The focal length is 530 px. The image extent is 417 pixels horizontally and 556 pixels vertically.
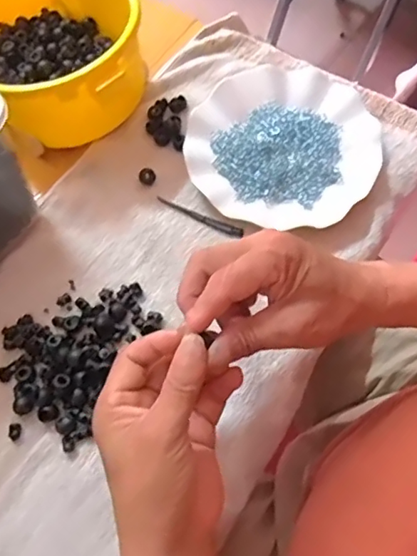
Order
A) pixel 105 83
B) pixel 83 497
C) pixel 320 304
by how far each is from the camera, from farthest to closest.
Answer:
pixel 105 83, pixel 83 497, pixel 320 304

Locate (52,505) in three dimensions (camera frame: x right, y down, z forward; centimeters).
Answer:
(-11.4, 16.8, 41.6)

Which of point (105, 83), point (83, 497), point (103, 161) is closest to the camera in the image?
point (83, 497)

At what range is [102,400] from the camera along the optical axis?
13.67 inches

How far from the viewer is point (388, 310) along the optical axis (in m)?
0.342

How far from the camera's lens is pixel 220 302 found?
0.327 metres

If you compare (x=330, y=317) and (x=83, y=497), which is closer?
(x=330, y=317)

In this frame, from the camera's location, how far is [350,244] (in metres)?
0.468

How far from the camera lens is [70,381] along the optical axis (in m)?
0.430

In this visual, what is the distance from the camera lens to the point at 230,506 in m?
0.394

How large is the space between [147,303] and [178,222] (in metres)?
0.083

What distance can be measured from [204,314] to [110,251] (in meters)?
0.191

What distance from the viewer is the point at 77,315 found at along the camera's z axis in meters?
0.468

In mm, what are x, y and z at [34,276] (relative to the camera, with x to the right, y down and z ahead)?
(-153, -2, 494)

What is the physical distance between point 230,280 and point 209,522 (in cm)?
14.7

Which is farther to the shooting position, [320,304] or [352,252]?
[352,252]

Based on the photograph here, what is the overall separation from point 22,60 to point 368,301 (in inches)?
17.70

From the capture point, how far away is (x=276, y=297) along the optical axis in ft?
1.088

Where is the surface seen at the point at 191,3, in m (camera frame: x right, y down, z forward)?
(-0.050, -0.856, 1.648)

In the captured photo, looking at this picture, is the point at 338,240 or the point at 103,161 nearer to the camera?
the point at 338,240

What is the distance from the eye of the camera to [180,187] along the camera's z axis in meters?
0.515

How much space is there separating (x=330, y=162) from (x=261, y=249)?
219mm

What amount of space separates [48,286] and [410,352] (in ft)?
1.087
